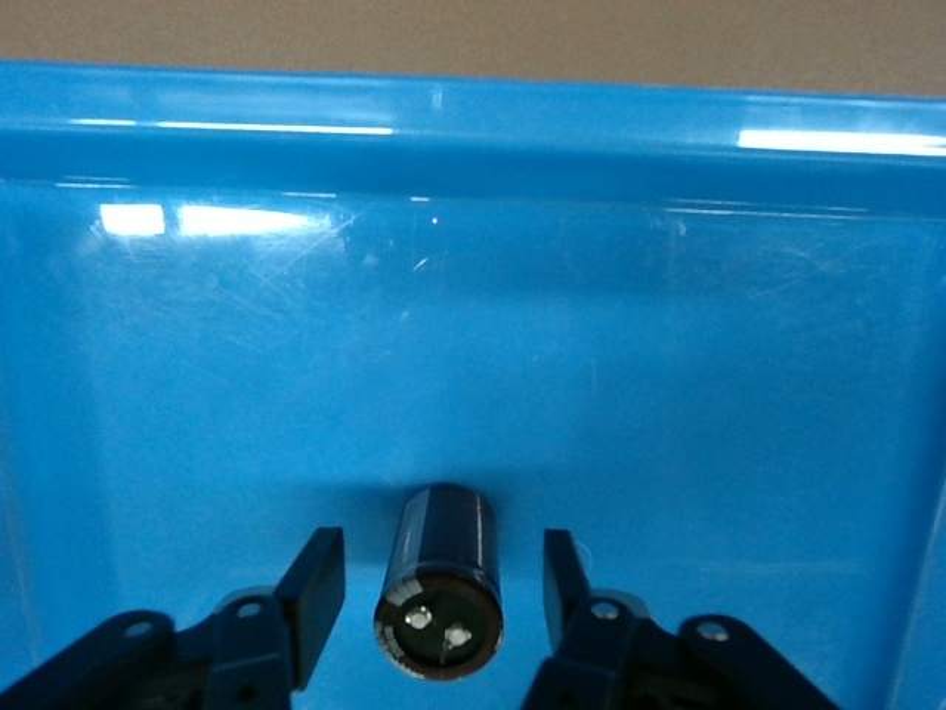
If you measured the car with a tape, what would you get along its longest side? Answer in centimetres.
I can't spot any car.
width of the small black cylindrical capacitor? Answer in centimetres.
About 3 cm.
